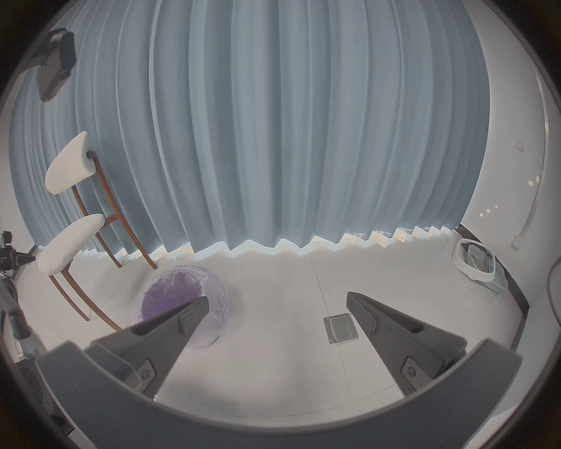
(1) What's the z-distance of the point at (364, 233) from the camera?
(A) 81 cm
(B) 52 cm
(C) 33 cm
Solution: (A) 81 cm
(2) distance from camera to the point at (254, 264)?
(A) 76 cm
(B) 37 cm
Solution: (A) 76 cm
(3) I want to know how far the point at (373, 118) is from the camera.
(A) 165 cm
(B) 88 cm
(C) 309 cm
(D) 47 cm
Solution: (D) 47 cm
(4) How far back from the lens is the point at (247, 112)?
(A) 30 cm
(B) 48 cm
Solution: (B) 48 cm
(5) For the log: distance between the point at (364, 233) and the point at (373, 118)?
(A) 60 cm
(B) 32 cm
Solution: (A) 60 cm
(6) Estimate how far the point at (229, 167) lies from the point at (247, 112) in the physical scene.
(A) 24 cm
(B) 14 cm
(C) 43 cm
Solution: (A) 24 cm
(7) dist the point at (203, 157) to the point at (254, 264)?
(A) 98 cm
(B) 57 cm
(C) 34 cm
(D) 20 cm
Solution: (B) 57 cm
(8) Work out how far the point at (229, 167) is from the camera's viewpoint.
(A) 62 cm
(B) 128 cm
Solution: (A) 62 cm
